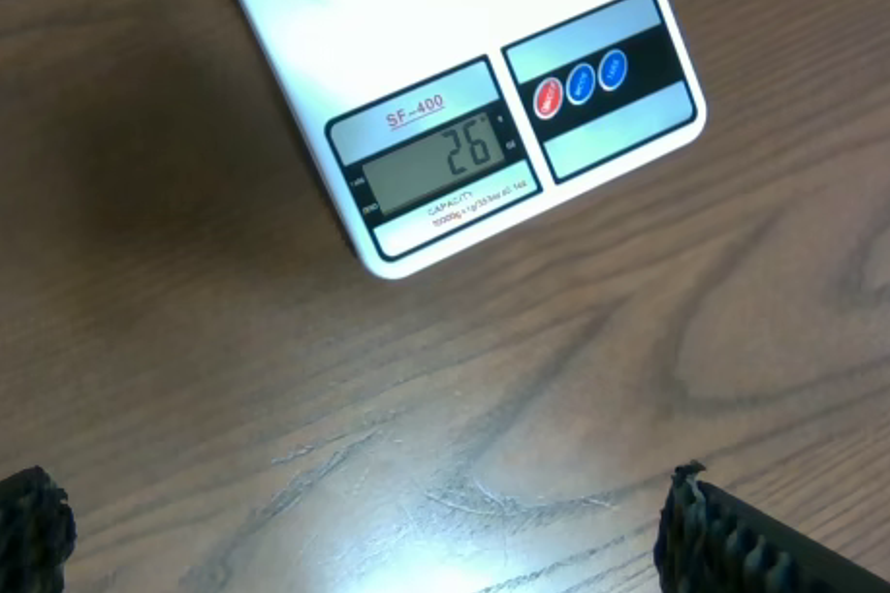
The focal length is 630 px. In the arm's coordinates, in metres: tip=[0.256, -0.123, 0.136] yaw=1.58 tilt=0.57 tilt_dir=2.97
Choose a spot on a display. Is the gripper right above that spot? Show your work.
Display: pixel (452, 156)
Where the gripper would land: (321, 422)
Error right in the picture ≈ 0.045 m
Error up in the picture ≈ 0.100 m
Picture right, in the arm's axes = (cos(yaw), sin(yaw)) = (cos(1.58), sin(1.58)) = (-0.009, 1.000)
Picture up, in the arm's axes = (-sin(yaw), cos(yaw)) = (-1.000, -0.009)
Move = error right × picture right + error up × picture up = 0.045 × (-0.009, 1.000) + 0.100 × (-1.000, -0.009) = (-0.100, 0.044) m
New position = tip + move = (0.256, -0.123) + (-0.100, 0.044) = (0.156, -0.079) m
Distance to move = √((-0.100)² + 0.044²) = 0.109 m
Lined up (within 0.02 m)? 0.109 ≥ 0.02, so no
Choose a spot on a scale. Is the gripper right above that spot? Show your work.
Scale: pixel (483, 64)
Where the gripper would land: (321, 422)
Error right in the picture ≈ 0.056 m
Error up in the picture ≈ 0.133 m
Picture right, in the arm's axes = (cos(yaw), sin(yaw)) = (cos(1.58), sin(1.58)) = (-0.009, 1.000)
Picture up, in the arm's axes = (-sin(yaw), cos(yaw)) = (-1.000, -0.009)
Move = error right × picture right + error up × picture up = 0.056 × (-0.009, 1.000) + 0.133 × (-1.000, -0.009) = (-0.134, 0.055) m
New position = tip + move = (0.256, -0.123) + (-0.134, 0.055) = (0.122, -0.068) m
Distance to move = √((-0.134)² + 0.055²) = 0.145 m
Lined up (within 0.02 m)? 0.145 ≥ 0.02, so no
